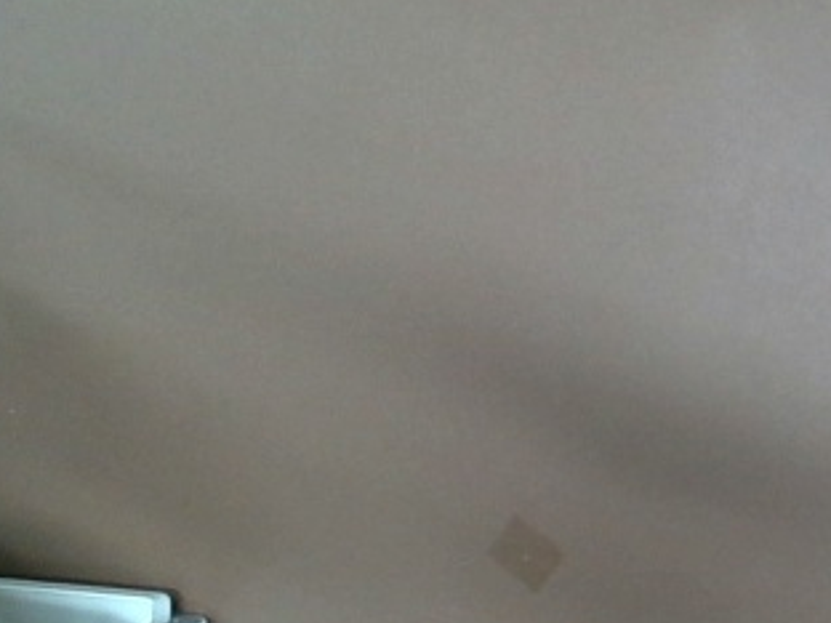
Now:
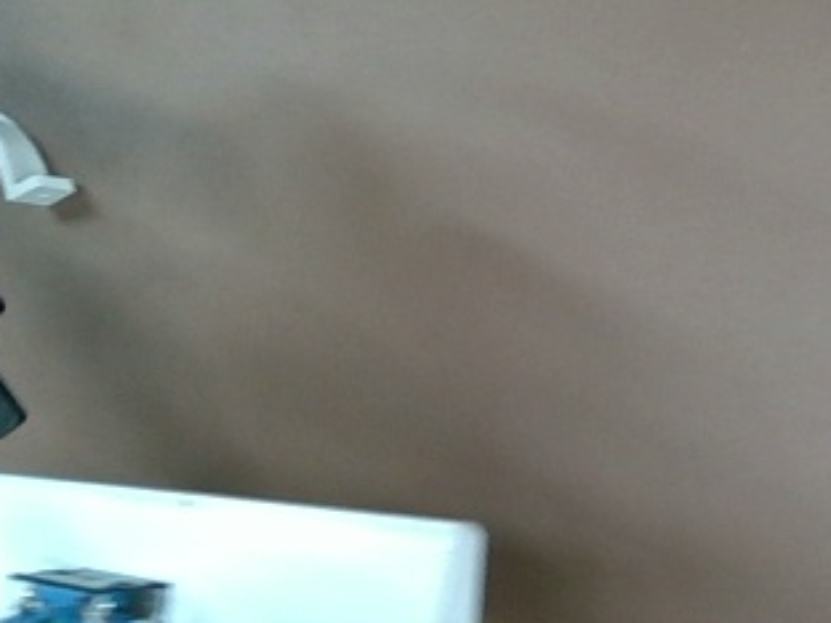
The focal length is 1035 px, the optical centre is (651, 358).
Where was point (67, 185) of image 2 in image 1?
out of view
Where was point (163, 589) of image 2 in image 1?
out of view
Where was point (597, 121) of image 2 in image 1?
out of view
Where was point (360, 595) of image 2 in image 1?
out of view
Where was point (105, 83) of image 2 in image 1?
out of view
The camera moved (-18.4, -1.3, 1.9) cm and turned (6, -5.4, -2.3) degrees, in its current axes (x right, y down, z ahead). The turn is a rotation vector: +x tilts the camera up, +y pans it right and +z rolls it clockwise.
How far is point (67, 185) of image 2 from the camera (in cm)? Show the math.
In image 1: out of view, so can't triangulate
Estimated depth: about 58.5 cm
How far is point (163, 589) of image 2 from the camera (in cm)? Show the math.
In image 1: out of view, so can't triangulate
Estimated depth: about 31.2 cm
